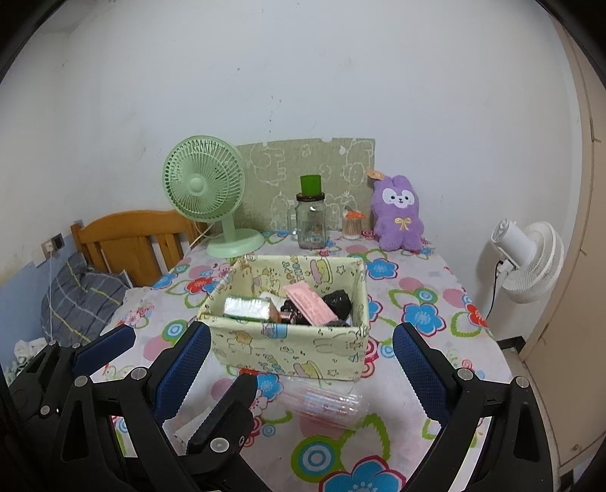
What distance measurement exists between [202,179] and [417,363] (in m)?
0.51

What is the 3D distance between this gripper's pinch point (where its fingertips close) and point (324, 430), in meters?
0.17

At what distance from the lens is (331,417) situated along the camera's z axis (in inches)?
8.63

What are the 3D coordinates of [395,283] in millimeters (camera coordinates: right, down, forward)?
(189, 49, 442)

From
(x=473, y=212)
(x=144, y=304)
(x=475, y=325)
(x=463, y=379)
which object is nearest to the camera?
(x=463, y=379)

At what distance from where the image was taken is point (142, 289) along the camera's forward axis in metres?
0.61

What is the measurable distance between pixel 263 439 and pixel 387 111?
2.479 ft

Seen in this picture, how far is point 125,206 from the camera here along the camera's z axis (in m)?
0.76

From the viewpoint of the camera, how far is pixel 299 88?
1.738 feet

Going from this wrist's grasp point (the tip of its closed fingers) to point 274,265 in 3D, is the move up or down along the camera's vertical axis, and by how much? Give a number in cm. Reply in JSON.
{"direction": "up", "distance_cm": 2.8}

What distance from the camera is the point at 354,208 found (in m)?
0.68

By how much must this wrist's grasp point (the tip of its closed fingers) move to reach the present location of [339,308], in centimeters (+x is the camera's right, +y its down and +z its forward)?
(5.4, 3.4, 20.0)

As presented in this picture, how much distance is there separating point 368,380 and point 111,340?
0.28 metres

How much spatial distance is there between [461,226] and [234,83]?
2.817ft

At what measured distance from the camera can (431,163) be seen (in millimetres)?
578

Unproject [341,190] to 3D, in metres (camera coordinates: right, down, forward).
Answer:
(0.119, -0.204, 0.663)

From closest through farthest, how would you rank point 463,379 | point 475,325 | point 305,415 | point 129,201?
point 463,379, point 305,415, point 475,325, point 129,201

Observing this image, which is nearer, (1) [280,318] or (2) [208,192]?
(1) [280,318]

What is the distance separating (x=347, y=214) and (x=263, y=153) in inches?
12.07

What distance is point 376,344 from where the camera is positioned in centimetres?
31.1

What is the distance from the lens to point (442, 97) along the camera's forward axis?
0.47 m

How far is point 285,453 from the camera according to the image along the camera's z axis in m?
0.18

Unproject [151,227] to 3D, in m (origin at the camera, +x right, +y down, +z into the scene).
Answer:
(-0.577, -0.124, 0.761)

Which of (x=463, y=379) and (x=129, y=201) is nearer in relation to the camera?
(x=463, y=379)

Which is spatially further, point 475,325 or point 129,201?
point 129,201

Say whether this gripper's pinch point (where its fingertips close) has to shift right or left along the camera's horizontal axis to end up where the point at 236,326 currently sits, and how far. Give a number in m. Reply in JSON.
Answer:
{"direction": "left", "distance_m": 0.070}

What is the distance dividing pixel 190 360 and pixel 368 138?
2.201 feet
